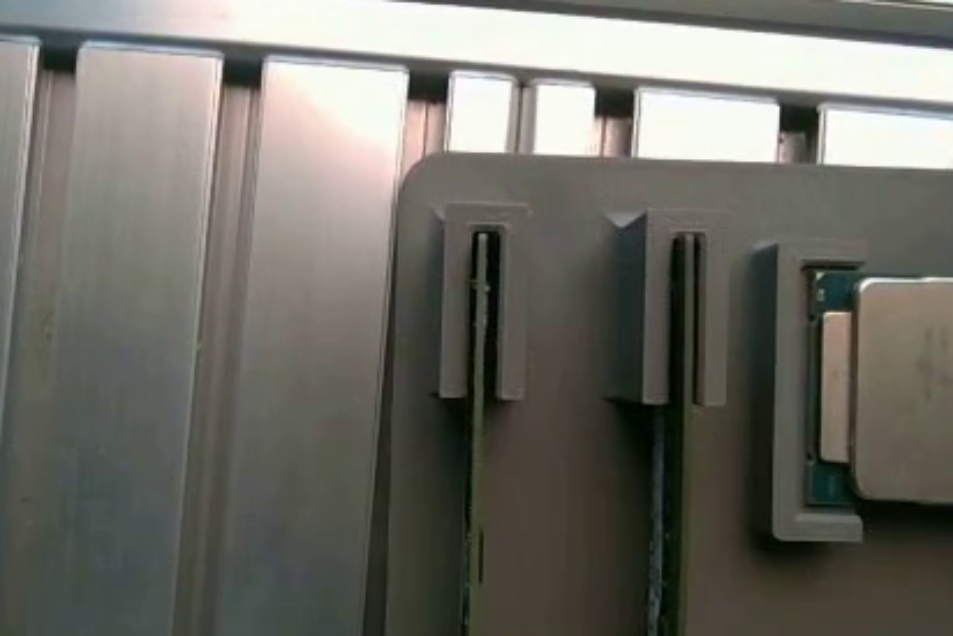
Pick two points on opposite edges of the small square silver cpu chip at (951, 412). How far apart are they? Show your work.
True size ≈ 4.2 cm
Edges: (951, 278), (951, 503)
Apparent size = 503 − 278 = 225 px
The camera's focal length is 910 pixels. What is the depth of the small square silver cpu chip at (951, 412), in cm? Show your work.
Depth = focal length × true size / apparent size = 910 × 4.2 / 225 = 17.0 cm
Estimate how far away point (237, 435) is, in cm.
19.1
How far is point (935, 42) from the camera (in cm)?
19.7
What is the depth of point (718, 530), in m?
0.183
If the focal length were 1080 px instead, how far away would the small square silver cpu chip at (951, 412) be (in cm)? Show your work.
Depth = focal length × true size / apparent size = 1080 × 4.2 / 225 = 20.2 cm
